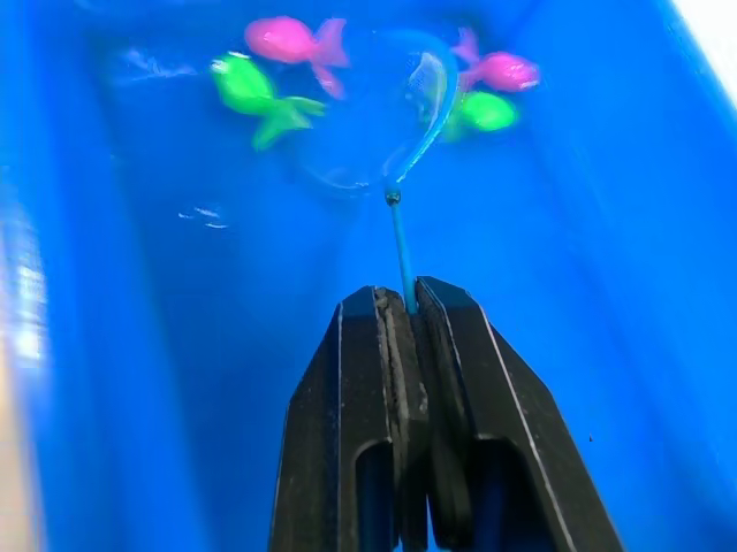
Point (477,359) vs point (677,445): is the first one nearer the camera? Return JSON.

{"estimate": true}

Tell me the distance from the viewpoint to point (522,144). Give it in cm. Return JSON.

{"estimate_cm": 19.6}

Given point (427,377) and point (475,78), return the one farther from the camera. Return JSON.

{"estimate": "point (475,78)"}

Find the depth of point (471,76). Give it in cm. Return JSON.

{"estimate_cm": 18.8}

distance from camera to point (552,260) in cm? Return JSON.

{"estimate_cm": 18.2}

